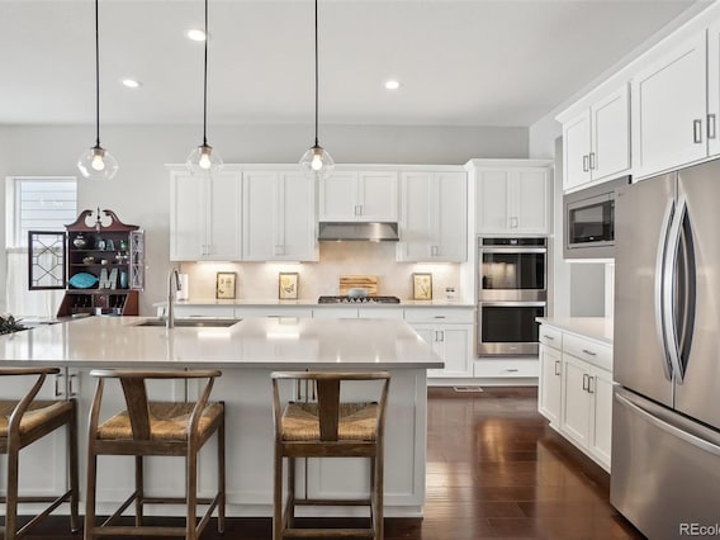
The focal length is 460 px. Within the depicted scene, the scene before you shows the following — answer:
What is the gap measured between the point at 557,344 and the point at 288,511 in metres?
2.38

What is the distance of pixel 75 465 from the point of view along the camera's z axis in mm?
2229

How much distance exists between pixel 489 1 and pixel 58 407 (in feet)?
11.0

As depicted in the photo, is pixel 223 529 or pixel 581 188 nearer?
pixel 223 529

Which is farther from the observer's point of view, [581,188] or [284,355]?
[581,188]

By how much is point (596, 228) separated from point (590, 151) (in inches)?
21.7

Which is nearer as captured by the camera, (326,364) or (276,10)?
(326,364)

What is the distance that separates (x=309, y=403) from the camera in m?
2.27

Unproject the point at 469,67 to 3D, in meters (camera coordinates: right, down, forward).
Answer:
(0.92, -1.70, 3.87)

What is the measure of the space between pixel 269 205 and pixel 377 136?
157 centimetres

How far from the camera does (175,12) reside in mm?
3064

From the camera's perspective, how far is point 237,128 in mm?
5539

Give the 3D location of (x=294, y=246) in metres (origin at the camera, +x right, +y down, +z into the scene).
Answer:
(-0.74, -0.27, 5.21)

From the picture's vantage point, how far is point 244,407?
91.7 inches

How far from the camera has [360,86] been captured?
430 cm

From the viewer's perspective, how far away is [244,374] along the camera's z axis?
2333 mm

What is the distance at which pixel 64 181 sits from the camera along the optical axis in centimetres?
559

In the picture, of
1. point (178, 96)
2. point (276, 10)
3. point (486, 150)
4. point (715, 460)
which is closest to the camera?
point (715, 460)

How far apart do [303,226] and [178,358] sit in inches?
127

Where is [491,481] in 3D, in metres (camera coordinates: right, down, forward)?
(0.82, 1.32, 2.88)

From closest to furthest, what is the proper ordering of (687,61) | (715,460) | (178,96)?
(715,460), (687,61), (178,96)

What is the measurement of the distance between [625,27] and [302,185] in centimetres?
326

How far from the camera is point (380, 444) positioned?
6.27ft
